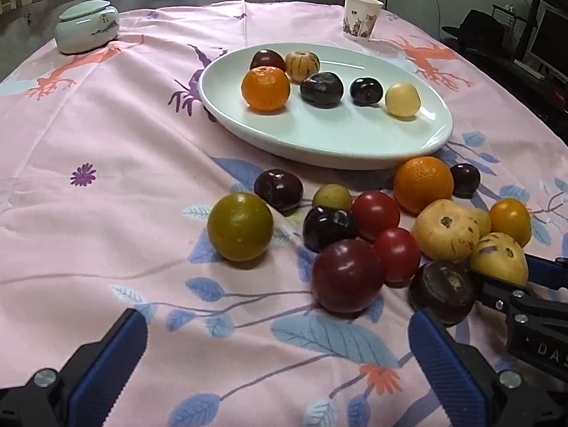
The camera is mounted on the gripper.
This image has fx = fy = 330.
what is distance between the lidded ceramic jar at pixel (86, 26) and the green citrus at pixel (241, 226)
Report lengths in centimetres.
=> I get 55.3 cm.
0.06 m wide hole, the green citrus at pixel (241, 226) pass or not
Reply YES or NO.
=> YES.
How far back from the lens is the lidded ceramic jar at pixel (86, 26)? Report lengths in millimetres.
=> 441 mm, roughly.
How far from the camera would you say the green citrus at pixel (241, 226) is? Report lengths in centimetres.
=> I'd estimate 17.4 cm.
